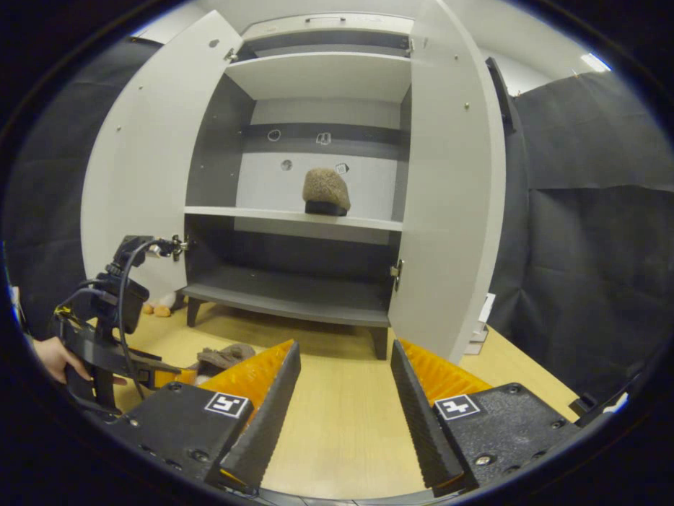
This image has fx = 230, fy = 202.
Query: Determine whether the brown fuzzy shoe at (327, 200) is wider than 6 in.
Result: no
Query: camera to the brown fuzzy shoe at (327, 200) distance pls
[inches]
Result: 13.6
